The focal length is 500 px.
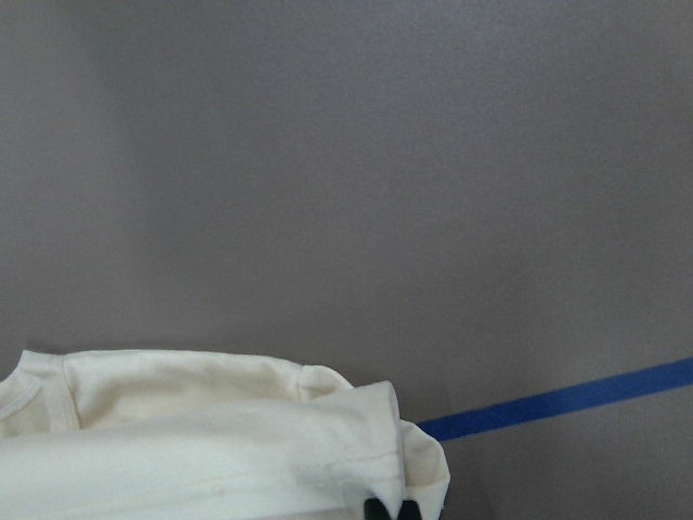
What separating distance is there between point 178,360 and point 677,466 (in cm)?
20.5

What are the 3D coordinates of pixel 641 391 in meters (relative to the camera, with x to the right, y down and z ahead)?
(0.112, 0.051, 0.191)

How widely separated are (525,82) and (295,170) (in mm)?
97

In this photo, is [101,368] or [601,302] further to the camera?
[101,368]

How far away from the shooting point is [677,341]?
187 mm

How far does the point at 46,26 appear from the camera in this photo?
8.96 inches

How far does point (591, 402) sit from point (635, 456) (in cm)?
2.6

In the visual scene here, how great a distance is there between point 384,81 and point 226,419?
0.492ft

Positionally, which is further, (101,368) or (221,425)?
(101,368)

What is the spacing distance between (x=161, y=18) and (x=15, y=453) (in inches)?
7.79

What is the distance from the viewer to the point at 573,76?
187mm

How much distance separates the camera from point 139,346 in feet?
0.753

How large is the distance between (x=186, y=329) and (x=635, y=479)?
0.636 feet

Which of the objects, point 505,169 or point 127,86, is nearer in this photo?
point 505,169

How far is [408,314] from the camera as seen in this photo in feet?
0.675

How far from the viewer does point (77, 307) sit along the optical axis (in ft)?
0.771

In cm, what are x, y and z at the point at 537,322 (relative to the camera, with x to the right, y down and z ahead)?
(7.4, 2.5, 19.6)

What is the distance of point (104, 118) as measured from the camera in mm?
225

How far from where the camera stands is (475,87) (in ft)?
0.636

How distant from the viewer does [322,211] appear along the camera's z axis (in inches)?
8.22

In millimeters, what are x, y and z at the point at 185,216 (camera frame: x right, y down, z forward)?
(-72, -19, 221)
